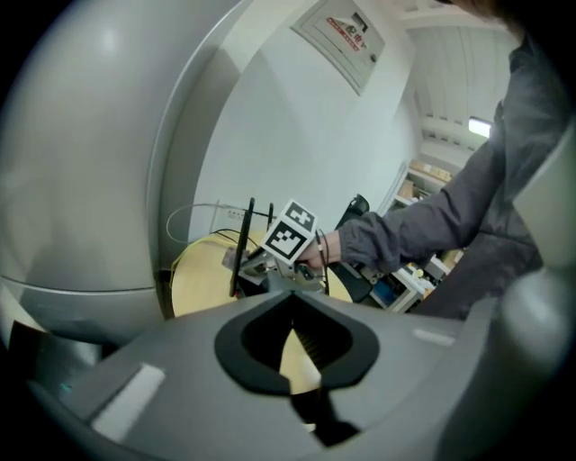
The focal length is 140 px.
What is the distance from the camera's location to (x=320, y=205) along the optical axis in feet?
2.651

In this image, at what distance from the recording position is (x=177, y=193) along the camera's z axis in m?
0.532

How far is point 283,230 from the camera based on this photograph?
0.209 m

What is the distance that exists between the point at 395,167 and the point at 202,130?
5.858 ft

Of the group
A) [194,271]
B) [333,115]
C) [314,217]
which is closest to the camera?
[314,217]

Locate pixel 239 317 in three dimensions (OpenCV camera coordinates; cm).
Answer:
(-2.8, 5.0, 6.6)

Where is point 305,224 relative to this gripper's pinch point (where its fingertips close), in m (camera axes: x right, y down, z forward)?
(0.018, -0.061, 0.108)

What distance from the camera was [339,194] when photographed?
0.848m

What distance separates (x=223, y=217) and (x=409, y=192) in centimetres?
194.4

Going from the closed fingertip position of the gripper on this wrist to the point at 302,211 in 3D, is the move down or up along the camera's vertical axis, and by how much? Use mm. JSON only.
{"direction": "up", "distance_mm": 86}

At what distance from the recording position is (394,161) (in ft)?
3.784

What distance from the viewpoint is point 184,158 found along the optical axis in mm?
478

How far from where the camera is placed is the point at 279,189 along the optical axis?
61.7 cm

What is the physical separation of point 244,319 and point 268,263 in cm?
19.9

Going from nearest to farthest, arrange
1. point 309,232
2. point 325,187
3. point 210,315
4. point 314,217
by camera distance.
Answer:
point 210,315 < point 309,232 < point 314,217 < point 325,187

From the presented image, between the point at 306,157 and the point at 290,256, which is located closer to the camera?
the point at 290,256

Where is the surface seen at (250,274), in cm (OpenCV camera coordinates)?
(-8.9, 10.4, 30.0)

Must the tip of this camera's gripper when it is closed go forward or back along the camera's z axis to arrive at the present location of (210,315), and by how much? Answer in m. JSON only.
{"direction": "back", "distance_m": 0.045}

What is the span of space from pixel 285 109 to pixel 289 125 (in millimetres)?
67

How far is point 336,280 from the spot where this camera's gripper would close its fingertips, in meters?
0.518

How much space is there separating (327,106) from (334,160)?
278mm

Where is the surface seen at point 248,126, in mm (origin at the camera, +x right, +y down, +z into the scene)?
(-146, -374, 414)

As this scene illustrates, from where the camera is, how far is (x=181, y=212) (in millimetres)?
512

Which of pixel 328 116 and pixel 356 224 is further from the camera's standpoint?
pixel 328 116

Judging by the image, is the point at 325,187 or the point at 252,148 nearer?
the point at 252,148

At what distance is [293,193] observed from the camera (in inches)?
26.24

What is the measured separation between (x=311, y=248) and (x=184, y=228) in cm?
60.4
